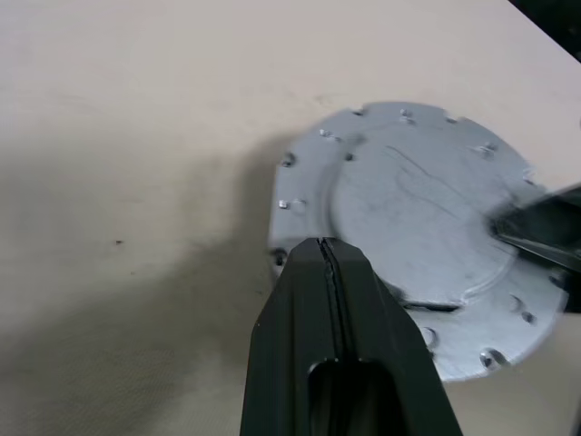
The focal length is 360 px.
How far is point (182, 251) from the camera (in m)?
0.120
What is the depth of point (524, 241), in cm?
10.9
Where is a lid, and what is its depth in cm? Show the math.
Pixel: (428, 227)
Edges: (292, 144), (559, 314)
Size in the image = √((559 − 292)² + (314 − 144)²) = 317 px
Physical size ≈ 9.8 cm
Distance = focal length × physical size / size in the image = 360 × 9.8 / 317 = 11.1 cm
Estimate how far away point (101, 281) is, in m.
0.108
